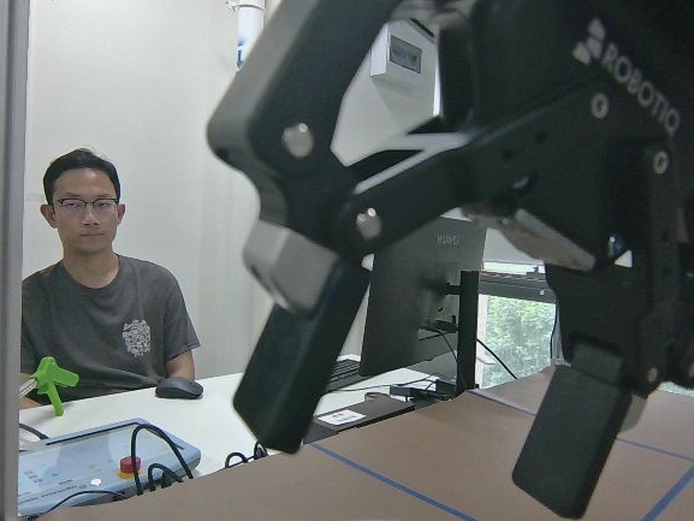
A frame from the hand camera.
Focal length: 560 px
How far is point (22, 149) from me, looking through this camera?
The depth is 500 millimeters.
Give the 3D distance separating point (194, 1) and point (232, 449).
My estimate is 2193 millimeters.
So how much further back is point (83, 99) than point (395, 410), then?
Roughly 1189 millimeters.
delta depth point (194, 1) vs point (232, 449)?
by 1537 millimeters
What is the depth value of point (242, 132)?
Its depth is about 95 millimeters.
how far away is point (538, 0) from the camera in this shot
114 millimeters from the camera.
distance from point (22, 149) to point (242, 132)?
approx 492 millimeters
